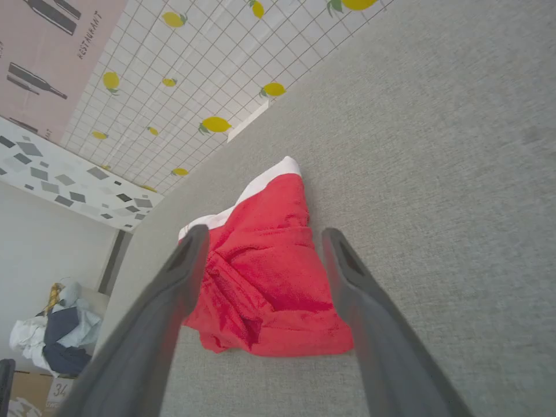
From where the picture was taken, the point at x=335, y=326 is about 0.17 m away.
The additional distance from the camera to the point at x=47, y=252, beyond the point at x=273, y=307, is 1.53 m.
The depth of the point at x=18, y=285 exceeds that of the point at x=97, y=133 by 0.48 m.
Depth-wise, of the point at x=7, y=91 and the point at x=489, y=166, the nearer is the point at x=489, y=166.
The real-world distance between the point at x=489, y=166 and the point at x=47, y=252 is approximately 2.27 m.
distance from the point at x=273, y=307 to the point at x=18, y=285 is roughly 2.12 m
